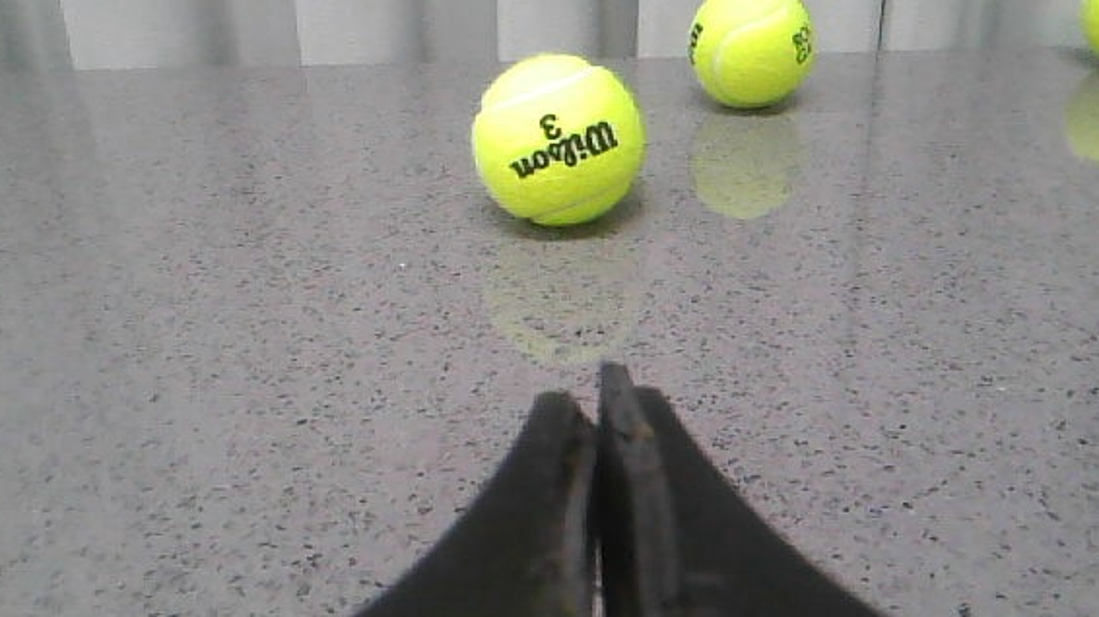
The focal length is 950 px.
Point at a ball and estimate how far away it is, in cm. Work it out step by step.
Pixel: (560, 138)
Opposite edges: (472, 139), (645, 139)
Span in the image = 645 − 472 = 173 px
True span ≈ 6.9 cm
Depth = focal length × true span ÷ span in the image = 950 × 6.9 ÷ 173 = 37.9 cm
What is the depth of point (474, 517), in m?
0.087
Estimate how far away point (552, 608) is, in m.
0.070
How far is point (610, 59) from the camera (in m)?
0.668
